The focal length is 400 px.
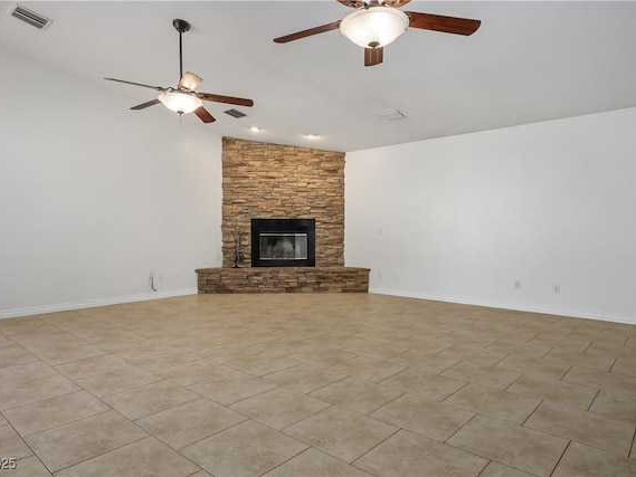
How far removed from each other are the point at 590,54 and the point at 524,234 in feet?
8.95

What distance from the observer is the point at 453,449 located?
6.86 feet

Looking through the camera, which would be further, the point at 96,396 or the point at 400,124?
the point at 400,124

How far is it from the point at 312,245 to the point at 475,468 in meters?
5.99

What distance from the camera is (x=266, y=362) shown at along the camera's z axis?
11.2 feet

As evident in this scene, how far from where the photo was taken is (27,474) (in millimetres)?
1821

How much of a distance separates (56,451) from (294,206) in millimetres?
5949

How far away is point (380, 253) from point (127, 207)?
4330 mm

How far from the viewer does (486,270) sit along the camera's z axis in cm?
613

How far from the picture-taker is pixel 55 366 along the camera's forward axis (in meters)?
3.26

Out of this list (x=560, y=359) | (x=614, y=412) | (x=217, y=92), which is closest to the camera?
(x=614, y=412)

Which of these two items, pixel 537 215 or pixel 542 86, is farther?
pixel 537 215

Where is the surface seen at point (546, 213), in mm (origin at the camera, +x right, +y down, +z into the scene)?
(3142, -338, 5582)

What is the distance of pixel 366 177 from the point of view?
757cm

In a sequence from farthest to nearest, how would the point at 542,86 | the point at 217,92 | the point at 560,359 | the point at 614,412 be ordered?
1. the point at 217,92
2. the point at 542,86
3. the point at 560,359
4. the point at 614,412

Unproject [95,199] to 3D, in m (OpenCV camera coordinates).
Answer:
(-3.22, -0.56, 5.73)

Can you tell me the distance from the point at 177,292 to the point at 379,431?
17.4 ft

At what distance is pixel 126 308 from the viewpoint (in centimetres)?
561

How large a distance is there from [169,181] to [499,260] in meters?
5.37

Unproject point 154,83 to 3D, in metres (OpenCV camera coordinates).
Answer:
(-2.16, -2.05, 5.26)

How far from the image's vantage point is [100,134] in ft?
18.9

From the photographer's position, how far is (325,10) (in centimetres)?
324

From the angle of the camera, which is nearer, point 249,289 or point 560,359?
point 560,359
